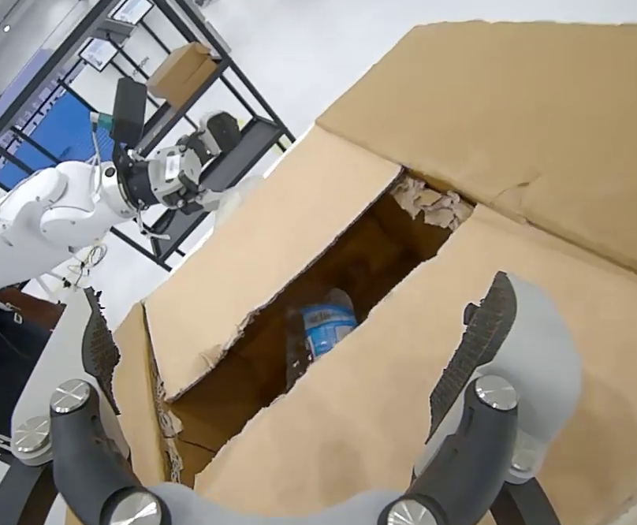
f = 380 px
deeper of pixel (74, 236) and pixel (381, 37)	pixel (381, 37)
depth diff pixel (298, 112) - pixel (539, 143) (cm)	223
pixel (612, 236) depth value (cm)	14
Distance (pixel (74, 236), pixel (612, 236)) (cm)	55
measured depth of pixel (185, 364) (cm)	26
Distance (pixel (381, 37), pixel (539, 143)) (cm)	252
